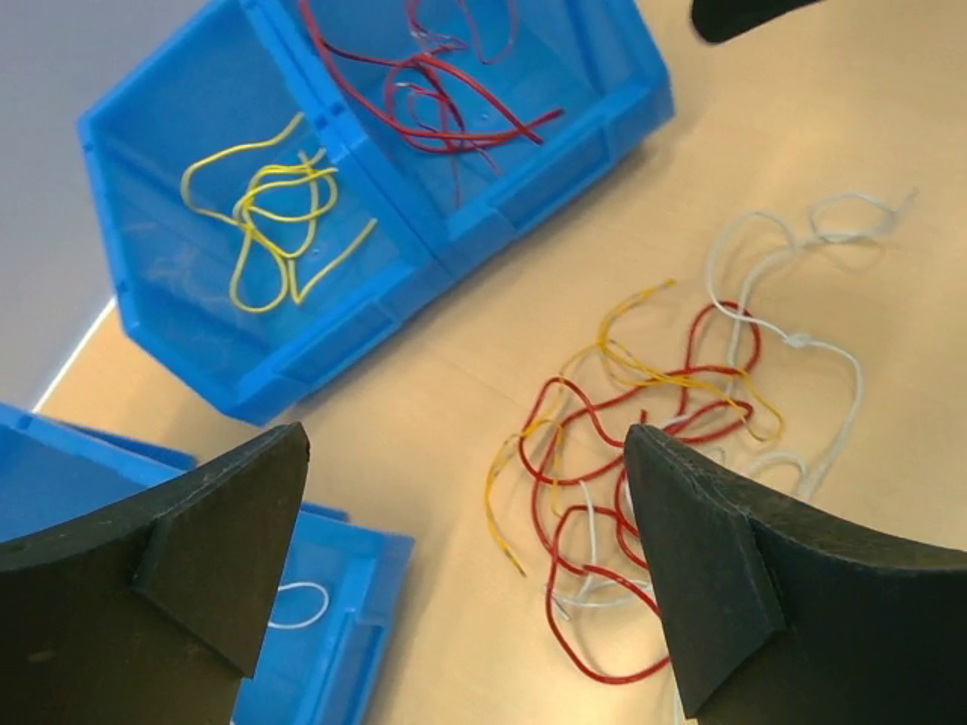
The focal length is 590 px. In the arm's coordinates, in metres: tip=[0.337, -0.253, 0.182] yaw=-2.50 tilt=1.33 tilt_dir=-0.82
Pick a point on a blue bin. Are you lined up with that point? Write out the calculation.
Blue bin: pixel (585, 59)
Spot straight below the gripper: (609, 527)
Offset right in the image: about 0.020 m, ignoring height (the point only appears left of the landing spot because of the viewpoint)
Offset up in the image: about 0.266 m
Image right, in the arm's axes = (cos(yaw), sin(yaw)) = (cos(-2.50), sin(-2.50)) = (-0.801, -0.598)
Image up, in the arm's axes = (-sin(yaw), cos(yaw)) = (0.598, -0.801)
Move = offset right * image right + offset up * image up = 0.020 * (-0.801, -0.598) + 0.266 * (0.598, -0.801) = (0.143, -0.225) m
New position = tip + move = (0.337, -0.253) + (0.143, -0.225) = (0.480, -0.478) m
Length of the move = sqrt(0.143^2 + (-0.225)^2) = 0.267 m
Lined up (within 0.02 m)? 0.267 >= 0.02, so no
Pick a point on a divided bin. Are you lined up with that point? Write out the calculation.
Divided bin: pixel (222, 86)
Spot straight below the gripper: (609, 527)
Offset right in the image: about -0.223 m
Offset up in the image: about 0.303 m
Image right, in the arm's axes = (cos(yaw), sin(yaw)) = (cos(-2.50), sin(-2.50)) = (-0.801, -0.598)
Image up, in the arm's axes = (-sin(yaw), cos(yaw)) = (0.598, -0.801)
Move = offset right * image right + offset up * image up = -0.223 * (-0.801, -0.598) + 0.303 * (0.598, -0.801) = (0.360, -0.109) m
New position = tip + move = (0.337, -0.253) + (0.360, -0.109) = (0.697, -0.362) m
Length of the move = sqrt(0.360^2 + (-0.109)^2) = 0.376 m
Lined up (within 0.02 m)? 0.376 >= 0.02, so no
